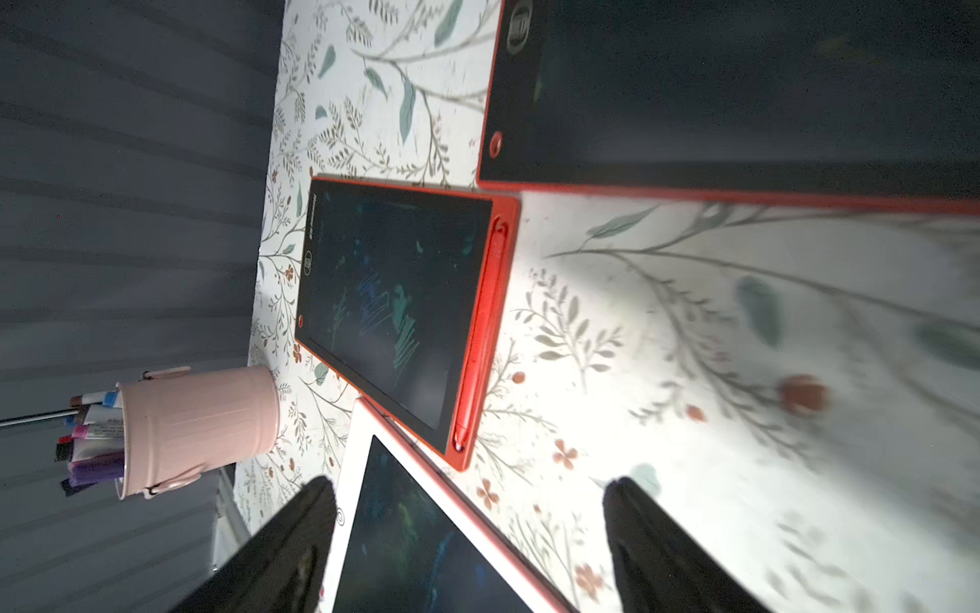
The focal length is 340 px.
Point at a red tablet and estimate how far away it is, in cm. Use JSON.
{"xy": [393, 308], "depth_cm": 23.2}
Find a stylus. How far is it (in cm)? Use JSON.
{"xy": [480, 339], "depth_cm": 18.3}
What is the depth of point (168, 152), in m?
0.353
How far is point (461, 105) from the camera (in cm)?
19.9
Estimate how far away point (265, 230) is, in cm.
38.3
